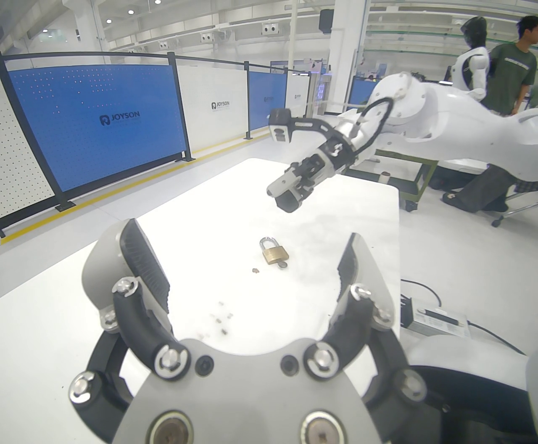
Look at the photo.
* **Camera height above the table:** 29 centimeters.
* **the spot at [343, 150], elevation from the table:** 20 centimeters.
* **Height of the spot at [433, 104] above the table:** 28 centimeters.
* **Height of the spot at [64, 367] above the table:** 0 centimeters.
